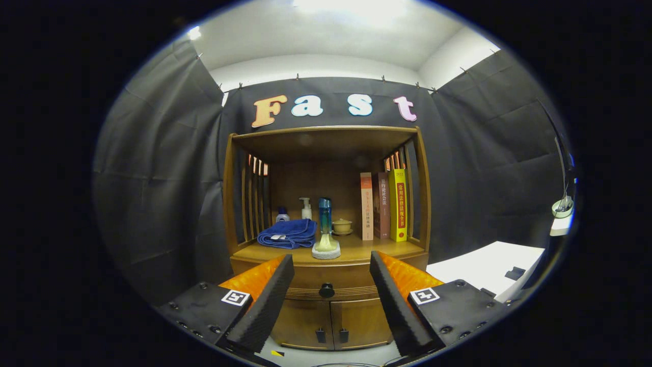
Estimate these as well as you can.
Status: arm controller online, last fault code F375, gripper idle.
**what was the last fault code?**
The last fault code was F375.

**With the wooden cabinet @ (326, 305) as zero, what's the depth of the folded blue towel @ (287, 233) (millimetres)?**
around 168 mm

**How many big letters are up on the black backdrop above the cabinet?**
There are four letters.

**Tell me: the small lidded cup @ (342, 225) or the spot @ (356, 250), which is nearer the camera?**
the spot @ (356, 250)

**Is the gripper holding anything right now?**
No, nothing

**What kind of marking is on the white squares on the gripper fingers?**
Each has a black-and-white square marker printed on it, like a fiducial tag.

